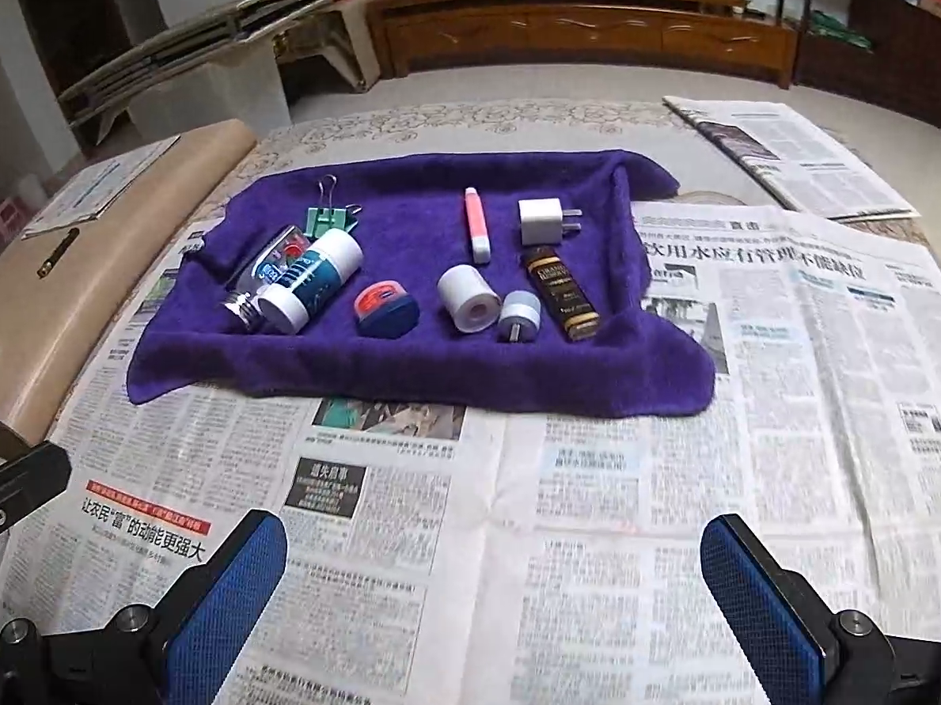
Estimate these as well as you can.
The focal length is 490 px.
Quick question, how long is the white roll at <473, 305>? [centimetres] No need to be exact. Digits only. 4
Measure the straight-line distance from the white roll at <473, 305> to the green binder clip at <324, 216>. [centimetres] No need to be exact. Digits only. 18
Let's figure out how wide the white roll at <473, 305> is. [centimetres] No need to be exact. Digits only. 3
Find the depth of the green binder clip. [centimetres] No need to be exact. Digits only. 36
